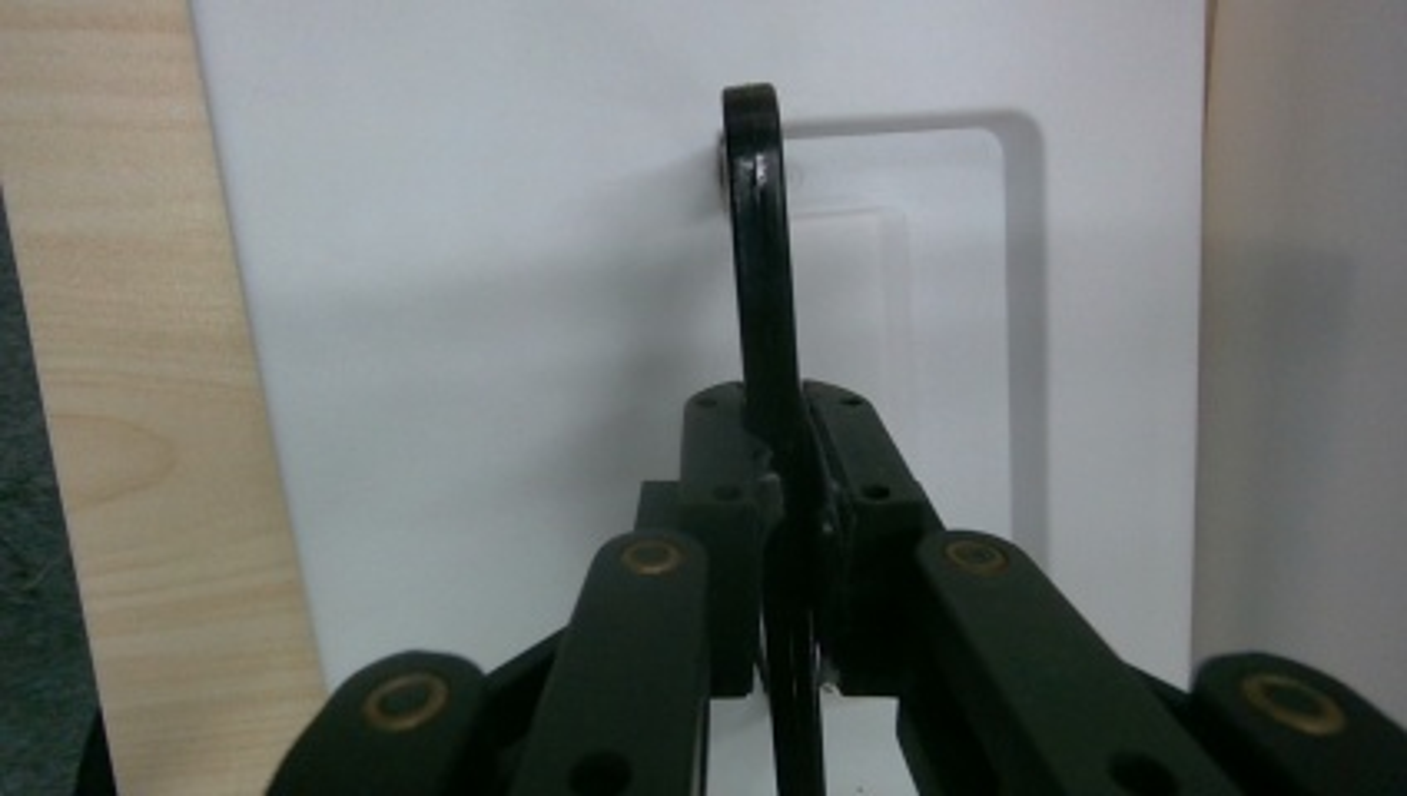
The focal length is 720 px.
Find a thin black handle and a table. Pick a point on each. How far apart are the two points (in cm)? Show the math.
Thin black handle: at (758, 250), depth ≈ 8.6 cm
Table: at (114, 412), depth ≈ 14.3 cm
Difference across the image ≈ 12.6 cm
Depth difference = 14.3 − 8.6 = 5.7 cm
Total distance = √(difference across the image² + depth difference²) = √(12.6² + 5.7²) = 13.8 cm
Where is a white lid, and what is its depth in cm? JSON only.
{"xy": [499, 250], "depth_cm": 14.1}
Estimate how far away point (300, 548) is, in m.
0.149
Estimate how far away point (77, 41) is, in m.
0.131
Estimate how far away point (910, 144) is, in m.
0.146
